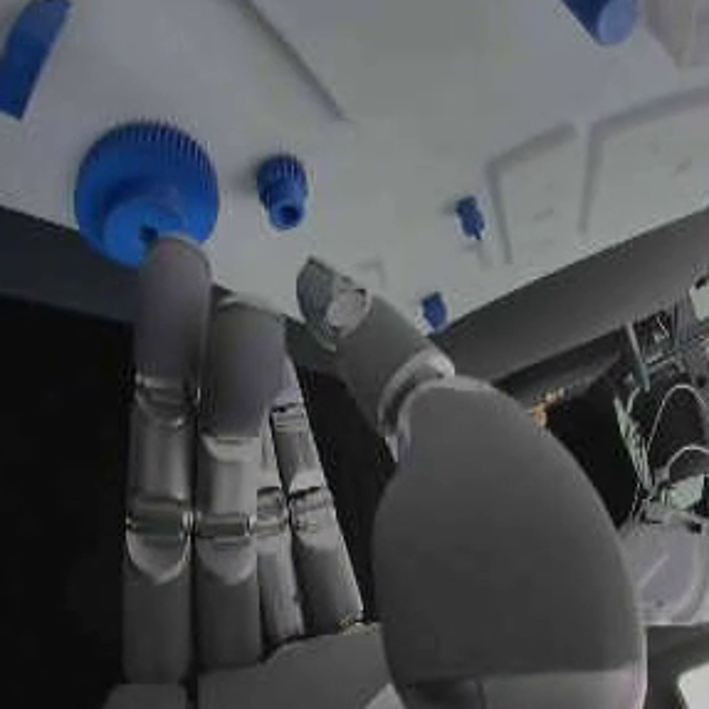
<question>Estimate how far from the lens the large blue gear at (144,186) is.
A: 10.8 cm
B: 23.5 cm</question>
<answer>A: 10.8 cm</answer>
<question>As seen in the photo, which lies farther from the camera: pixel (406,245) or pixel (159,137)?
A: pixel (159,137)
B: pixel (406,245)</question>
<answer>B: pixel (406,245)</answer>
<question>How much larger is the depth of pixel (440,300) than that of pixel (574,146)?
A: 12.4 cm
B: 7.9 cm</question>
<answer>A: 12.4 cm</answer>
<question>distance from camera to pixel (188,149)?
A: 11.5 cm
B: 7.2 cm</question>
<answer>A: 11.5 cm</answer>
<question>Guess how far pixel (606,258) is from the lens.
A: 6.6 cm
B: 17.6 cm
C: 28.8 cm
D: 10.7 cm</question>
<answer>C: 28.8 cm</answer>
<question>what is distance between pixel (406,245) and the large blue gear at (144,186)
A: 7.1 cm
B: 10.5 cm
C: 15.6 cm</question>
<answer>C: 15.6 cm</answer>
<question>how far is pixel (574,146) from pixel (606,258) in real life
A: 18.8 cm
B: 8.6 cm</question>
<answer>A: 18.8 cm</answer>
